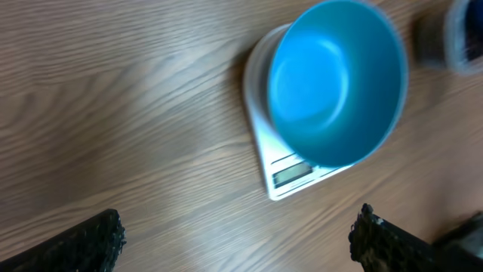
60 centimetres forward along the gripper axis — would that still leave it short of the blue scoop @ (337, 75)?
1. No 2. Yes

1

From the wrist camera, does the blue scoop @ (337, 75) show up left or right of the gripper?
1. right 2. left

1

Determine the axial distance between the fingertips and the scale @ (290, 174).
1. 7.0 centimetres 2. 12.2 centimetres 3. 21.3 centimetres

3

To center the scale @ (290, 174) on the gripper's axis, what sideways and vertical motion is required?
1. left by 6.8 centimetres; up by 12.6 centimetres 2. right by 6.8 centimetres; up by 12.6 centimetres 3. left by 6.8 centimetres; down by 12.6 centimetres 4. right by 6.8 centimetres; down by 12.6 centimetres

4

